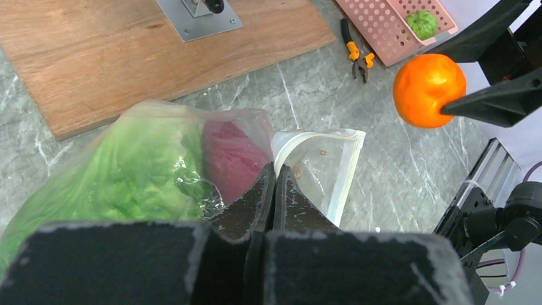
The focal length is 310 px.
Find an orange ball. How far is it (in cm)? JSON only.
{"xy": [428, 85], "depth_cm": 31.3}
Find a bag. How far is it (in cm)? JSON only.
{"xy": [172, 163], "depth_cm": 23.9}
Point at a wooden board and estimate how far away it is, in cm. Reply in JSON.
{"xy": [98, 54], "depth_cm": 33.6}
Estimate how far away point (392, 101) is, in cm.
57.8
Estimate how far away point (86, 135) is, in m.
0.310
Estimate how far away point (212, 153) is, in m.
0.253
